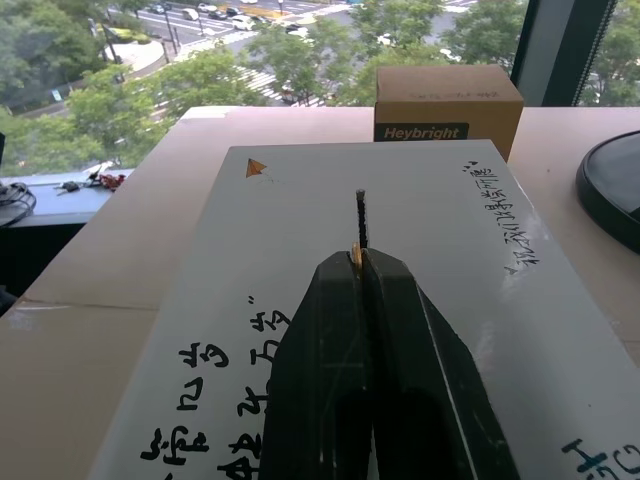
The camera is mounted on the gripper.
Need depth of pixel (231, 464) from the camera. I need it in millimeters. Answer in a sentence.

From where the picture was taken, pixel (231, 464) is about 81 millimeters away.

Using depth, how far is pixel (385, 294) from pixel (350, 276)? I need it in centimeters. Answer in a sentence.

The direct distance between pixel (385, 294) and pixel (350, 276) works out to 0.9 centimeters.

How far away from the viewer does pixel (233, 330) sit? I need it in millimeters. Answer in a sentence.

From the viewpoint of this photo, pixel (233, 330) is 107 millimeters away.

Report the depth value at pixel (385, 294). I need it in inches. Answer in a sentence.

The estimated depth of pixel (385, 294) from the camera is 2.8 inches.

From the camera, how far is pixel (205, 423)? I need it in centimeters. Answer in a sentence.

Along the camera's viewing axis, pixel (205, 423) is 8.7 centimeters out.

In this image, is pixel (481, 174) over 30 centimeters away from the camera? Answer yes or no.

no

